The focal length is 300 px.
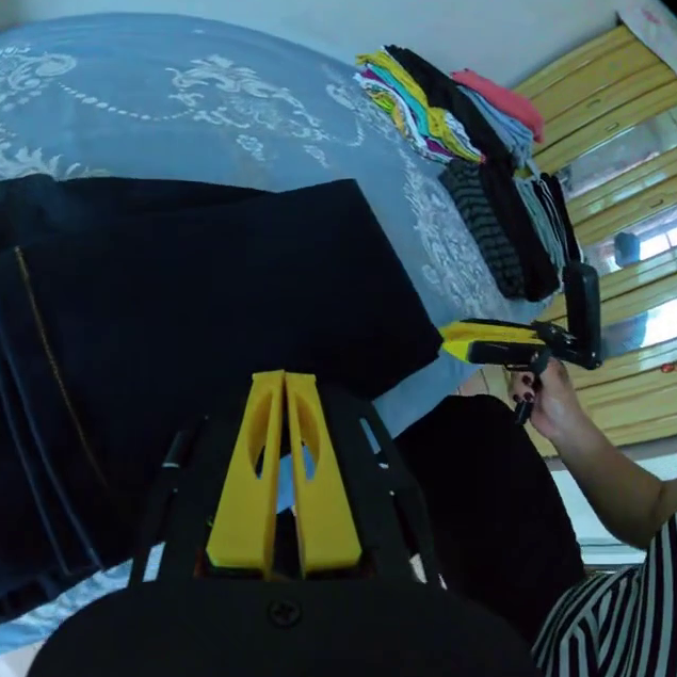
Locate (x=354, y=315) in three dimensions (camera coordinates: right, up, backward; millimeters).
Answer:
(23, 33, -422)

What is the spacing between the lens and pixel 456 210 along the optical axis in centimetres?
100.1

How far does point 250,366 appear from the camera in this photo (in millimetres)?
316

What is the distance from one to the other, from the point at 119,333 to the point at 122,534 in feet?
0.641

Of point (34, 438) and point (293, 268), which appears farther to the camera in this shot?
point (293, 268)

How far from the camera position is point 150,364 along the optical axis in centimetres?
25.4

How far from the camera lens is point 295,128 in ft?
2.019

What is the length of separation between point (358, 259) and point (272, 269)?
14.0 cm

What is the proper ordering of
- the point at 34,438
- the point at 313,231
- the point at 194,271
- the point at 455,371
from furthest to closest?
the point at 455,371 > the point at 313,231 > the point at 194,271 > the point at 34,438

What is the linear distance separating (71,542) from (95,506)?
4.3cm

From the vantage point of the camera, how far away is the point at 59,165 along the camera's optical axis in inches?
10.55

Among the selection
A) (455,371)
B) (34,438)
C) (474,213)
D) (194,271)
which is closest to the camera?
(34,438)

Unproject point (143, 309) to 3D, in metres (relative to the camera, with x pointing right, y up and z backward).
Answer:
(-0.197, 0.036, -0.266)

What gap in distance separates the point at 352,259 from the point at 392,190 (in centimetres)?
42.0

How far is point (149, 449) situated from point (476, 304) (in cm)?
81.6

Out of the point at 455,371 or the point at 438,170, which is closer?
the point at 455,371

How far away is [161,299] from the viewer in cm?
28.2

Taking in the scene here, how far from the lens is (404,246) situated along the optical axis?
2.171ft

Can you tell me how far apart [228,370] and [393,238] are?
492 mm

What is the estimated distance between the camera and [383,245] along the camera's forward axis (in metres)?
0.484

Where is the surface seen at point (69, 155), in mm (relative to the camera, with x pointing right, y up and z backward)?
(-369, 297, -281)

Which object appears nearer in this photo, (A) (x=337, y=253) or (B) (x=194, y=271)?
(B) (x=194, y=271)

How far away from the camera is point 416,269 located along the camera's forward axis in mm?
655
